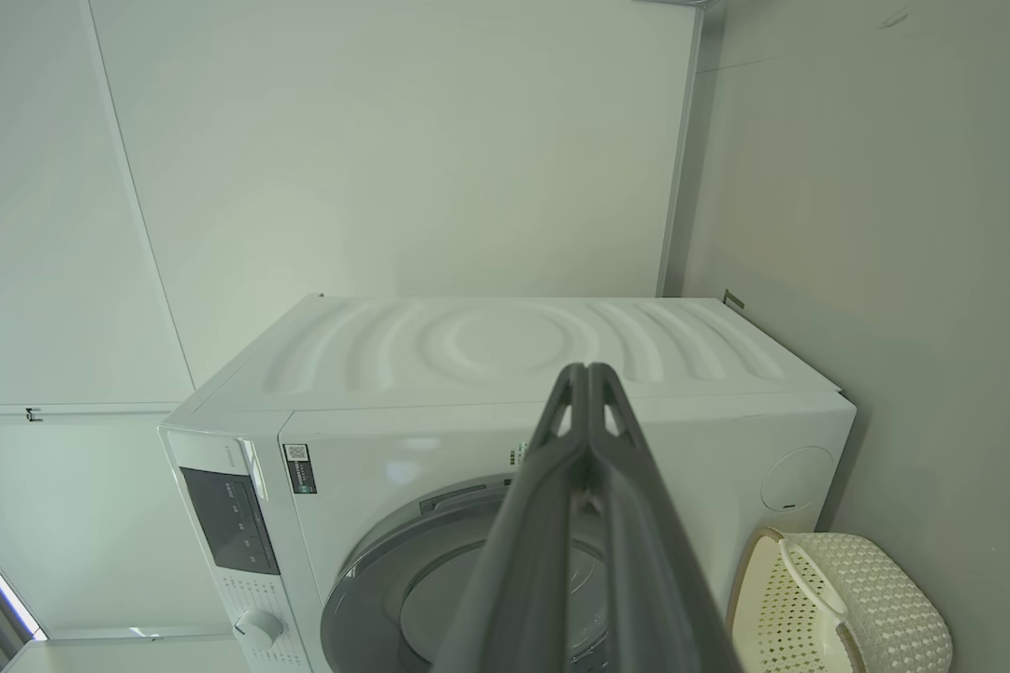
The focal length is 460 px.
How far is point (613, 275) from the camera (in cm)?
110.7
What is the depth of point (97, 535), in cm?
117.6
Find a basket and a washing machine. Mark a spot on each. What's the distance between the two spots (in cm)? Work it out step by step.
Basket: pixel (864, 622), depth ≈ 44.6 cm
Washing machine: pixel (349, 440), depth ≈ 51.9 cm
Difference across the image ≈ 56.5 cm
Depth difference = 51.9 - 44.6 = 7.3 cm
Total distance = √(difference across the image² + depth difference²) = √(56.5² + 7.3²) = 57.0 cm
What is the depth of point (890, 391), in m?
0.539
